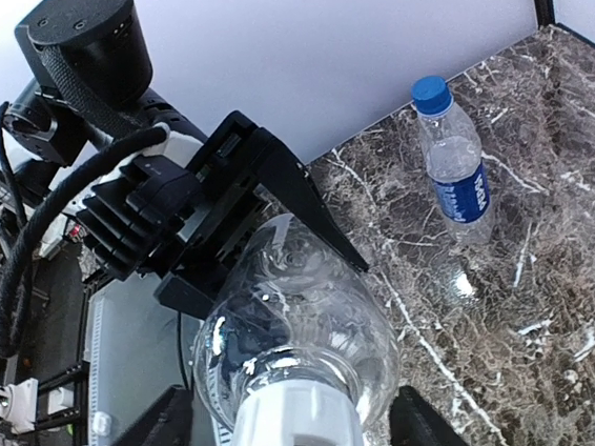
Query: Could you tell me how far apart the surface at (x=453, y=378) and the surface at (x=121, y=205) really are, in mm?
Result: 378
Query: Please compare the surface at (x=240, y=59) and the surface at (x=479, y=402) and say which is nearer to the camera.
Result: surface at (x=479, y=402)
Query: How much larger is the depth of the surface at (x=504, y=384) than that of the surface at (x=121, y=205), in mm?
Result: 217
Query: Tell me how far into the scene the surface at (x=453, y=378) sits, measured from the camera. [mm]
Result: 346
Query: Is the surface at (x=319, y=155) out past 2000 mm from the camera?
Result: No.
